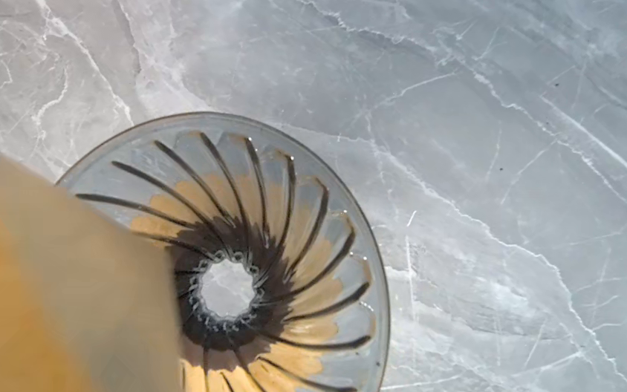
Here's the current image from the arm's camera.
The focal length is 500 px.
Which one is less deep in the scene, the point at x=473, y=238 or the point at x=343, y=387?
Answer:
the point at x=343, y=387
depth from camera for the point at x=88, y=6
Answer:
35.2 cm
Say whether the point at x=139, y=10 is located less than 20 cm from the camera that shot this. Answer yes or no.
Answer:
no
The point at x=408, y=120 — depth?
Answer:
35.6 cm
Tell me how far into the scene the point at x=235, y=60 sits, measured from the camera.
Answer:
35.4 cm
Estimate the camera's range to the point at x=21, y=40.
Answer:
34.4 cm
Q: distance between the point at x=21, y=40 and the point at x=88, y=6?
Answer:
5.3 cm
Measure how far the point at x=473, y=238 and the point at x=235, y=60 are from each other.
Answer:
20.1 cm
